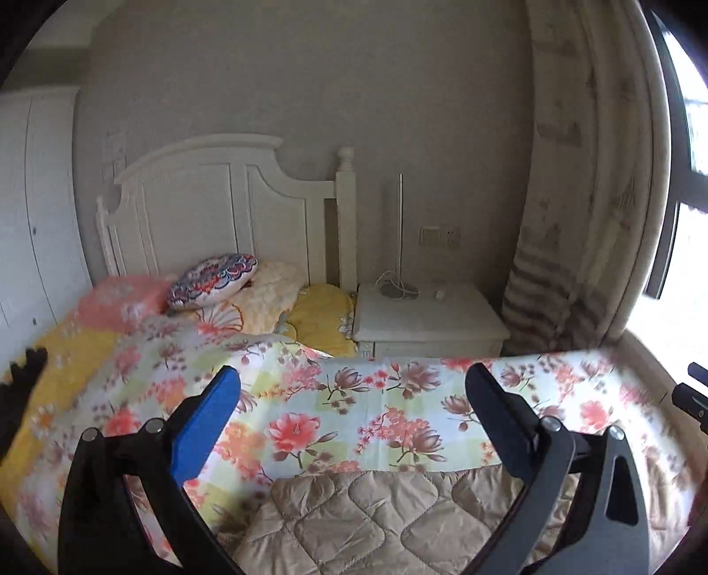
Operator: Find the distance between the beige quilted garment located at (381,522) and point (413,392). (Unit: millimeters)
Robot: That's roughly 241 millimeters.
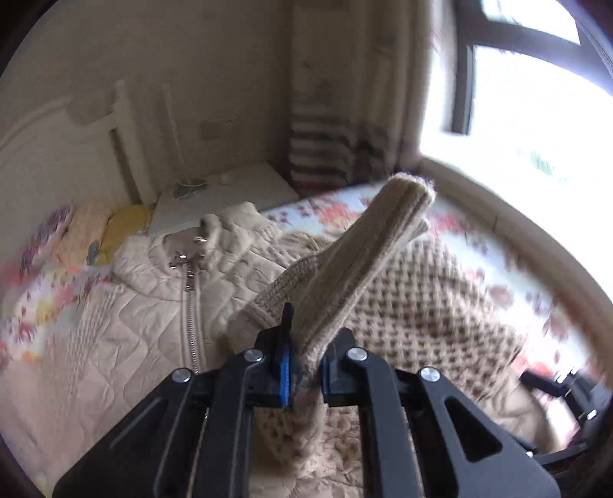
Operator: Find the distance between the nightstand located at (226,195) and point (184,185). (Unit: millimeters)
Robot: That's roughly 287 millimeters.
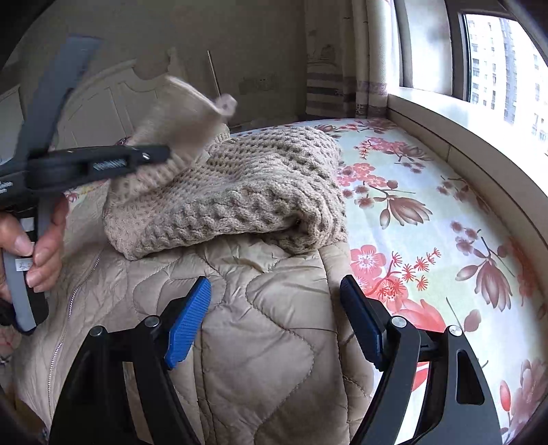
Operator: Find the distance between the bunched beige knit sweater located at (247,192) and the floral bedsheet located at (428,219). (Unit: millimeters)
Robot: That's roughly 181 millimeters.
